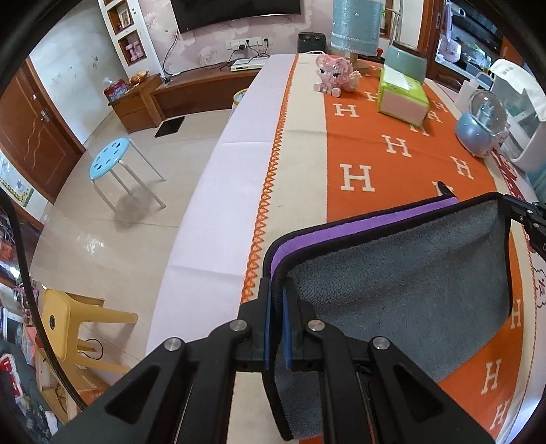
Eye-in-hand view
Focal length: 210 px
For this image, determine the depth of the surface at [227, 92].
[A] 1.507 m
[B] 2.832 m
[A] 1.507 m
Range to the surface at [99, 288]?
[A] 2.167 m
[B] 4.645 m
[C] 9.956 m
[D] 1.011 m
[D] 1.011 m
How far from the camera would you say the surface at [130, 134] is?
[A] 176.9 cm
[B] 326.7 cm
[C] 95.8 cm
[A] 176.9 cm
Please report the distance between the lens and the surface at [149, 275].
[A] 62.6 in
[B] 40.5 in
[B] 40.5 in
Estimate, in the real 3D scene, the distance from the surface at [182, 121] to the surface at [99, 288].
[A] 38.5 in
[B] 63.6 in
[B] 63.6 in
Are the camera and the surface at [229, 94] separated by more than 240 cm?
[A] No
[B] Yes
[A] No
